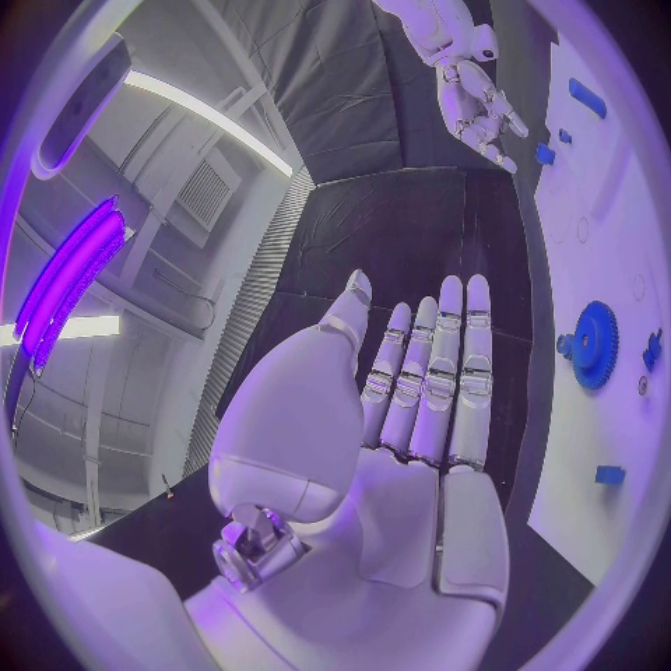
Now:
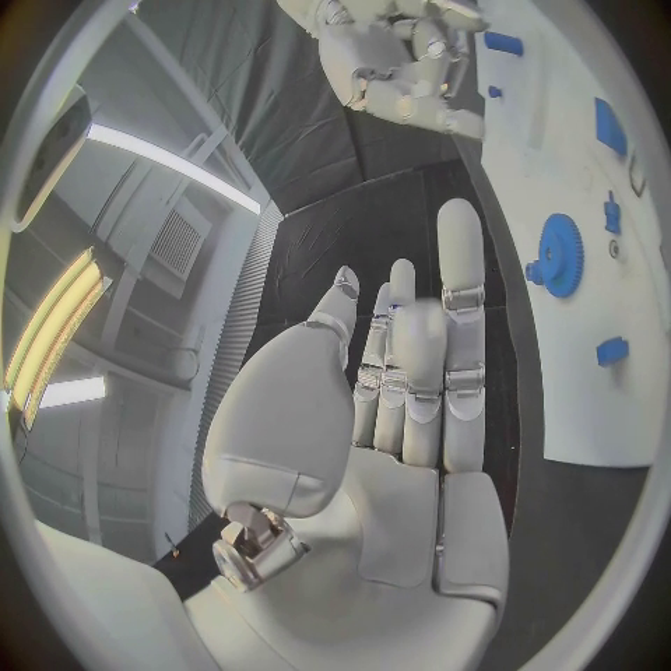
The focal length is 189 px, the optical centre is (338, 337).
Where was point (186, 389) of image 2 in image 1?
[199, 337]
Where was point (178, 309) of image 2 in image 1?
[199, 258]
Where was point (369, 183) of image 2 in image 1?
[409, 171]
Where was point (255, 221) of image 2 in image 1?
[285, 184]
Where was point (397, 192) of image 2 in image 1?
[436, 188]
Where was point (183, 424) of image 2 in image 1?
[192, 371]
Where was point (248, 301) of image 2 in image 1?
[269, 264]
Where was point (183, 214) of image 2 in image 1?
[214, 165]
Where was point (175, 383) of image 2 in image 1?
[189, 330]
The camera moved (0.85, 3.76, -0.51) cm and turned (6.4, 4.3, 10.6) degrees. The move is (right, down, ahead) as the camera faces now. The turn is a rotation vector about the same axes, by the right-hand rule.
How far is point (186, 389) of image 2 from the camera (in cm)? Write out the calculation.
In image 1: (199, 337)
Lens distortion: too large to triangulate
Depth by eye ≈ 134.6 cm
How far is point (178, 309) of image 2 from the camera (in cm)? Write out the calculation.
In image 1: (199, 258)
Lens distortion: too large to triangulate
Depth by eye ≈ 151.8 cm
